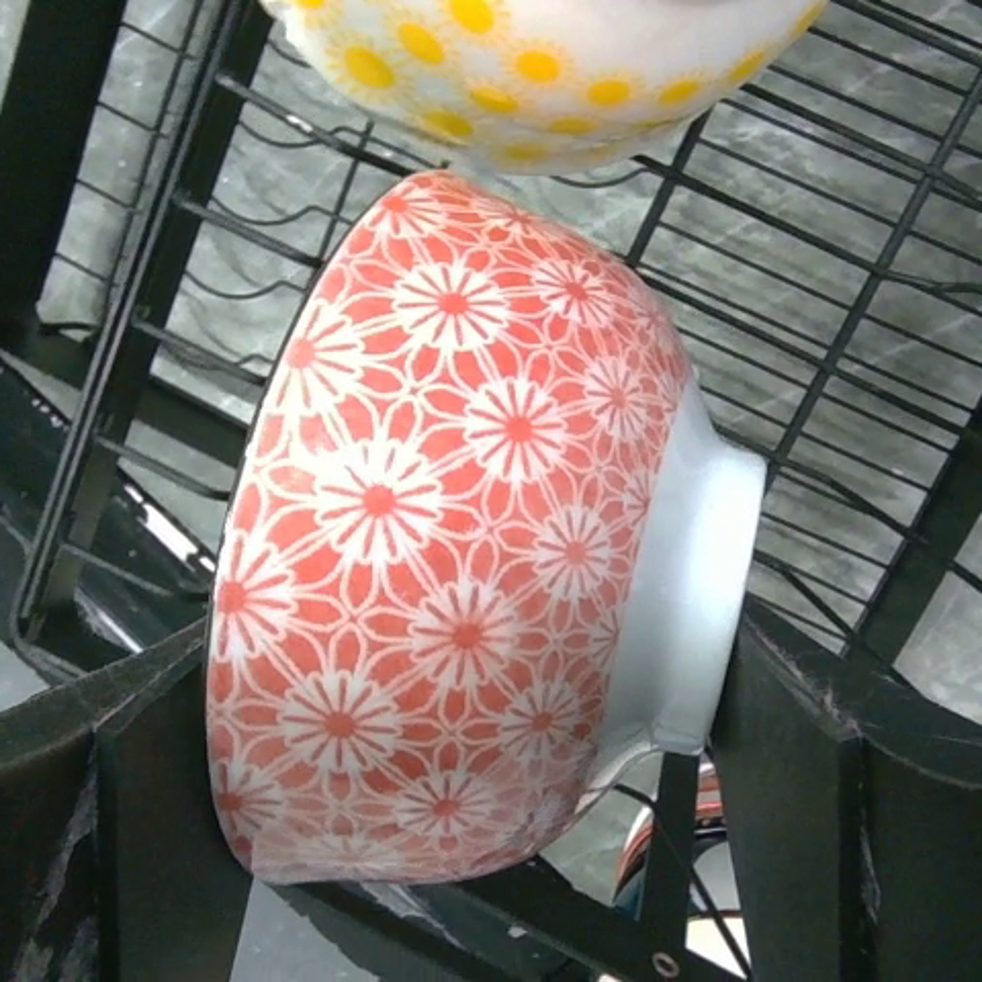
Not the length, the width: how wide is the red-flowered bowl at pixel <492, 520> (meters)? Just the number.
0.064
What's the camera's distance to the red-flowered bowl at pixel <492, 520> (meters)? Just the number.
0.101
What's the physical length of the red-flowered bowl at pixel <492, 520> (meters)? Just the number.
0.090
Please estimate how far the red-flowered bowl at pixel <492, 520> lies from the yellow dotted bowl at pixel <547, 82>. (in meters) Just the number.
0.071
